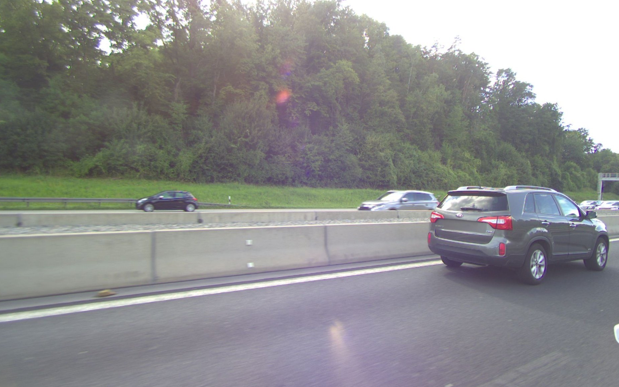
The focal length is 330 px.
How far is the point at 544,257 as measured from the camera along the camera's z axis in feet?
19.9

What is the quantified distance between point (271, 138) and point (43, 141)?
25.8 metres

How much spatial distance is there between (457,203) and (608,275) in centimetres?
450

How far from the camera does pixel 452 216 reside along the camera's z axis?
4.79m

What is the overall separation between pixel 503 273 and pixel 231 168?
39.9 metres

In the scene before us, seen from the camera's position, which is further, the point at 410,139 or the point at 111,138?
the point at 410,139

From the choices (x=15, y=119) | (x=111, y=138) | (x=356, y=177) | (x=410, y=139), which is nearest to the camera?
(x=15, y=119)

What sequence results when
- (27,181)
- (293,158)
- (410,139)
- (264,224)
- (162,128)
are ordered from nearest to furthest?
1. (264,224)
2. (27,181)
3. (162,128)
4. (293,158)
5. (410,139)

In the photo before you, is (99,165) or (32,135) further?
(99,165)

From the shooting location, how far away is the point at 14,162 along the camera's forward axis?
106 feet

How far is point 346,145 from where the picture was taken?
2158 inches

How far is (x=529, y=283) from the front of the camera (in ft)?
19.1

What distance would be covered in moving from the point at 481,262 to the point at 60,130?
4168 cm

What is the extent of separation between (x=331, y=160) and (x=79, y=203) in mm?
34549

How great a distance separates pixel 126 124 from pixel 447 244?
135 feet

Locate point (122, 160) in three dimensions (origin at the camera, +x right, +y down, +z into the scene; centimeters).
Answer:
(-2160, -366, 3812)

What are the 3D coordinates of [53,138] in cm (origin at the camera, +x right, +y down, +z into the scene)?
(-2669, -556, 3455)

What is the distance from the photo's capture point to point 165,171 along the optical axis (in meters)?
39.7

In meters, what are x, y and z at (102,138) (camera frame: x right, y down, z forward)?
(-26.39, -6.78, 42.14)

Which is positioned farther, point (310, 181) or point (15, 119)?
point (310, 181)

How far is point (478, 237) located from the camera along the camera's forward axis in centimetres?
503

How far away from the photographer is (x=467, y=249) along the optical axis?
4925mm

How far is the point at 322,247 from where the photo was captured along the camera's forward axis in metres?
7.32
